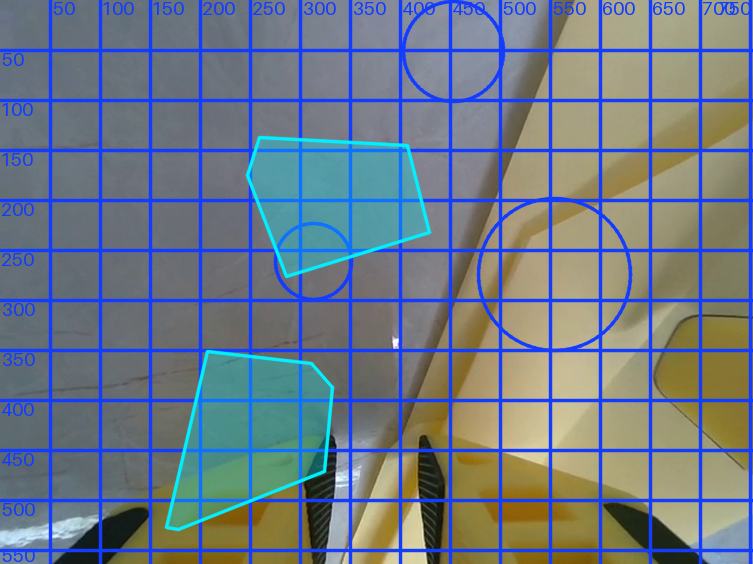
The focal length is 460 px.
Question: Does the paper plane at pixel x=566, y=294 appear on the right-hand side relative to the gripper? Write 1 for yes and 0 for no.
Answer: 1

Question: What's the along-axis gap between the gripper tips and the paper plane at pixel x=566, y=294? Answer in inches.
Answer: ~0.7 inches

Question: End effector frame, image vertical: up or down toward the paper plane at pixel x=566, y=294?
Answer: Up

